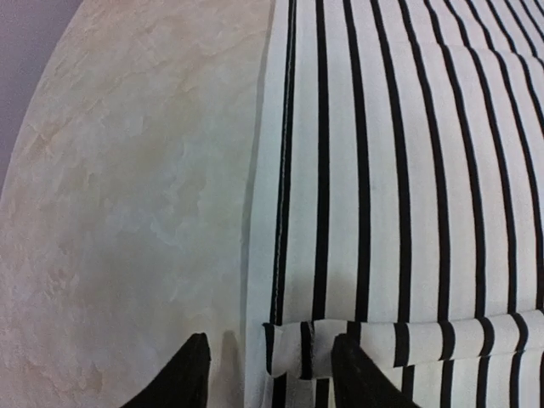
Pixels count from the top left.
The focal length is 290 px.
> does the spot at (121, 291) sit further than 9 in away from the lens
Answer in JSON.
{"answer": false}
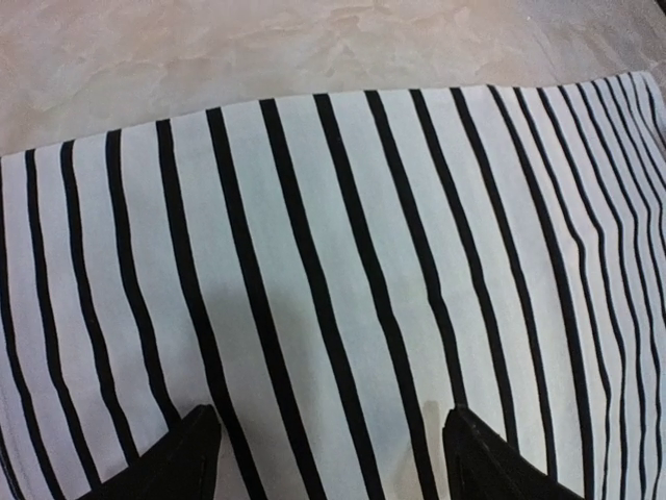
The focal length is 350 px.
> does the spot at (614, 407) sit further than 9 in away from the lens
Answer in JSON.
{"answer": false}
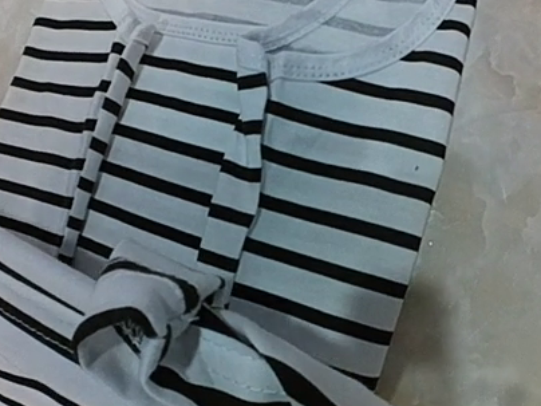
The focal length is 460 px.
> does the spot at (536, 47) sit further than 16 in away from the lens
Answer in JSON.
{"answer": false}
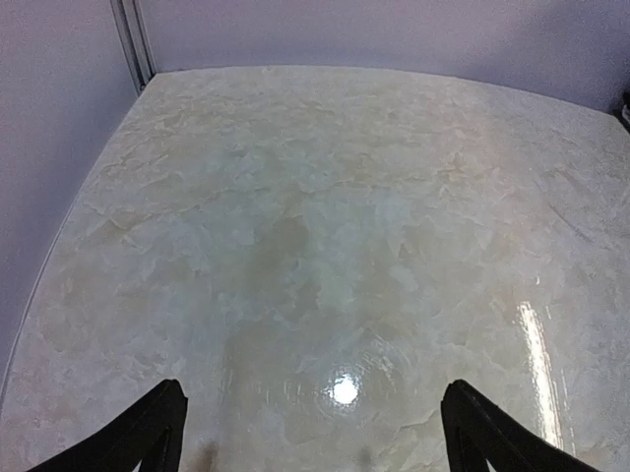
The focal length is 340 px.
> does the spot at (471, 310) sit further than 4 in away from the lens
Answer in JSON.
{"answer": true}
